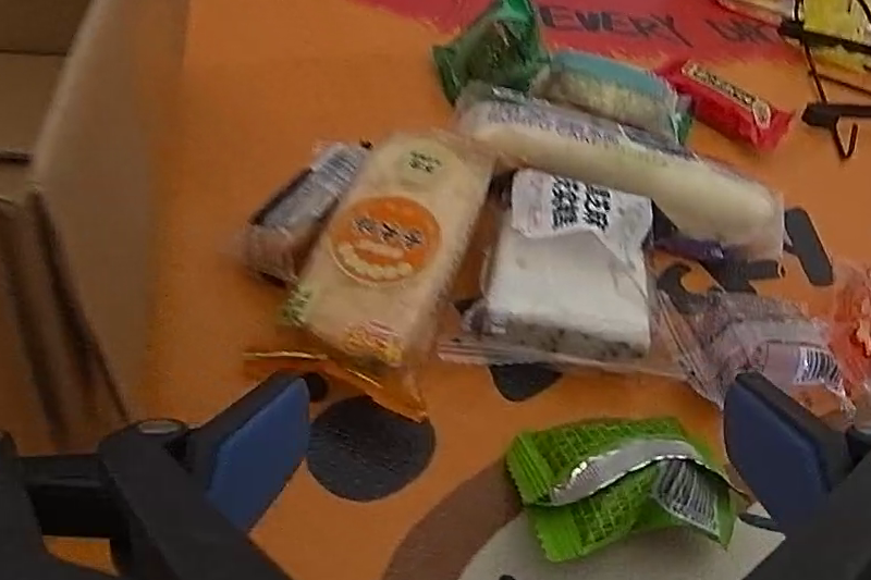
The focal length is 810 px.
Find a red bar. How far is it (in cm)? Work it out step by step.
Position in the image: (731, 102)
Edge pixels: (662, 73), (785, 137)
Size in pixels = sqrt((785 - 662)^2 + (137 - 73)^2) = 139 px
Physical size: about 6.7 cm
Depth = focal length * physical size / size in pixels = 810 * 6.7 / 139 = 39.0 cm
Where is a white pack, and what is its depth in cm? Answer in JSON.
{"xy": [569, 282], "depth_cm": 24.3}
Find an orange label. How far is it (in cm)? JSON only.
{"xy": [390, 251], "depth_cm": 22.2}
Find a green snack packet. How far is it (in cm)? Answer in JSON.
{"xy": [616, 489], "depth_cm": 18.8}
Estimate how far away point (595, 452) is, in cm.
19.7
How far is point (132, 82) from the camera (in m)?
0.180
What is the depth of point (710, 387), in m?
0.231
